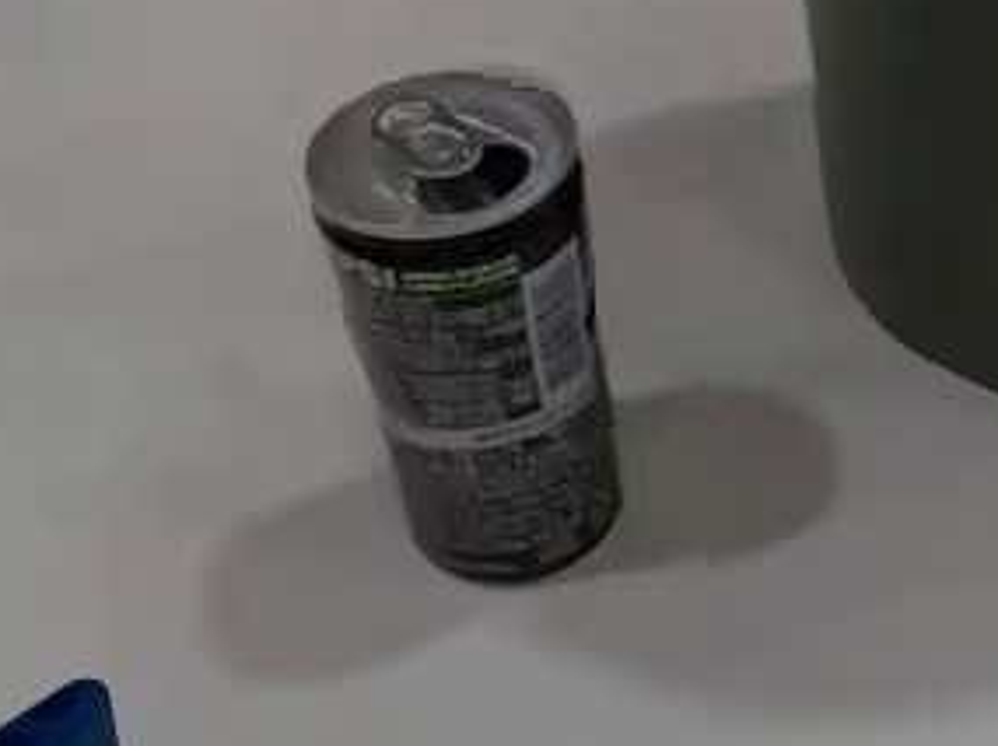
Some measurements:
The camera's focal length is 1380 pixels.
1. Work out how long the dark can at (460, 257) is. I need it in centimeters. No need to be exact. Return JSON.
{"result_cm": 11}
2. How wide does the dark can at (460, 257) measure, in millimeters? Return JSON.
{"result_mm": 47}
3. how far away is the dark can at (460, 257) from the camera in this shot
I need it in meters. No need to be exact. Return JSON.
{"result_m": 0.25}
